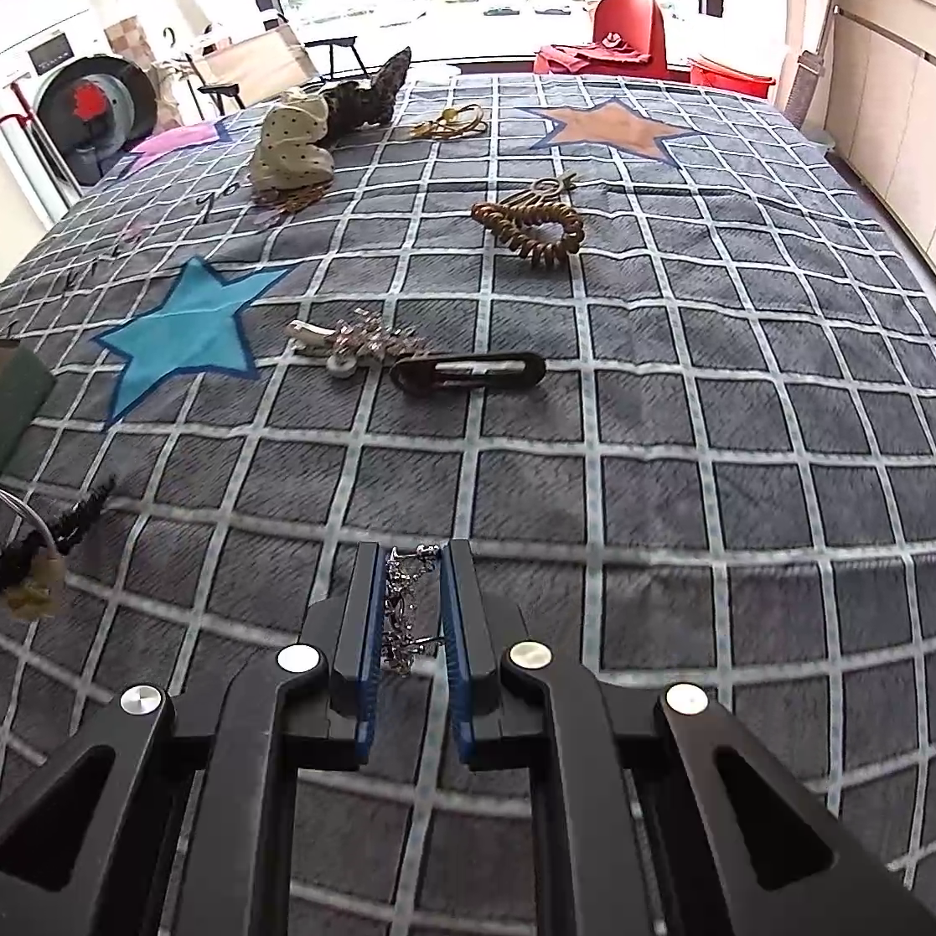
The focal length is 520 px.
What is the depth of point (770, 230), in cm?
23.2
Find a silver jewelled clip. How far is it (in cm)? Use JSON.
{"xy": [360, 344], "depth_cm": 21.5}
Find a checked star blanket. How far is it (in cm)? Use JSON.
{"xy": [674, 403], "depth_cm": 17.8}
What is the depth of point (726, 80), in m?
1.147
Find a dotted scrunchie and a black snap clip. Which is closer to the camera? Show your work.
Dotted scrunchie: pixel (293, 139), depth: about 31.5 cm
Black snap clip: pixel (469, 374), depth: about 19.8 cm
Compare the depths: 19.8 < 31.5
Closer: black snap clip
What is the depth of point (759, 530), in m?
0.143
